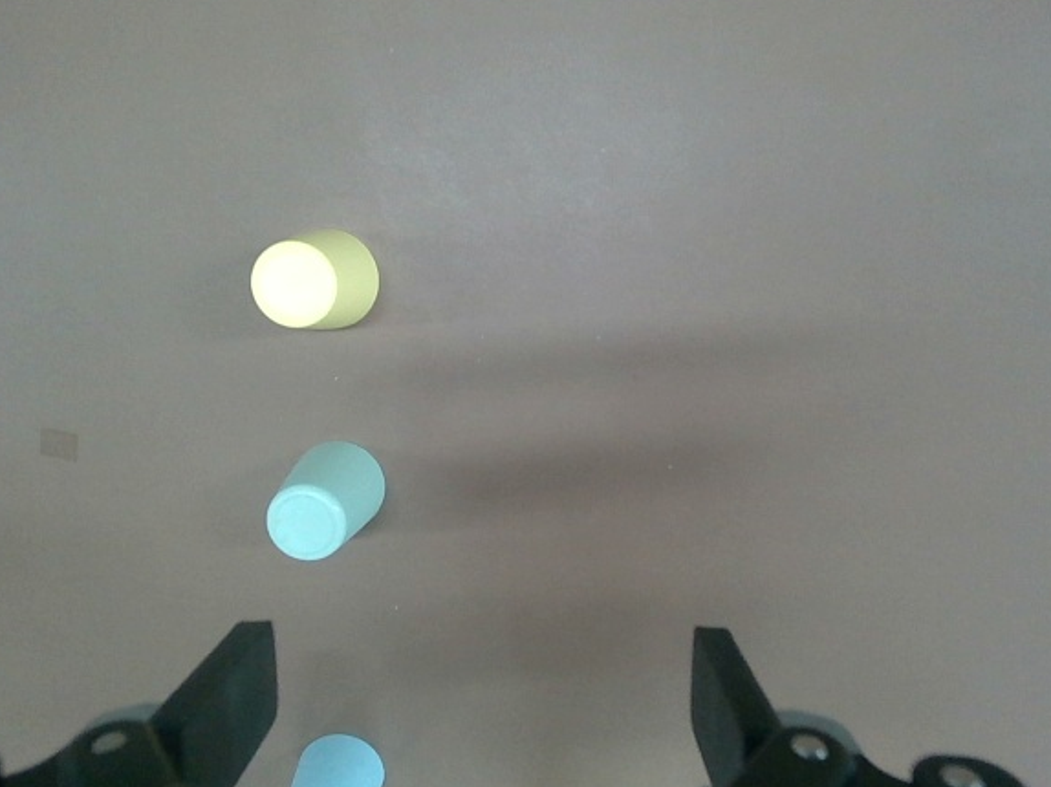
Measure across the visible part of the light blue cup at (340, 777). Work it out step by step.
True size ≈ 7.8 cm
Edges: (293, 777), (383, 777)
Apparent size = 383 - 293 = 90 px
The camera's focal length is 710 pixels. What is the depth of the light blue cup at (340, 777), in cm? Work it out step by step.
Distance from the camera = focal length · true size / apparent size = 710 · 7.8 / 90 = 61.5 cm
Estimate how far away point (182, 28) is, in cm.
50.8
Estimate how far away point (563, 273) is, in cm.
53.8
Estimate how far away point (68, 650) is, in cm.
60.2
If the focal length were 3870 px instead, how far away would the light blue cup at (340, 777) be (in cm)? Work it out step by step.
Distance from the camera = focal length · true size / apparent size = 3870 · 7.8 / 90 = 335.4 cm
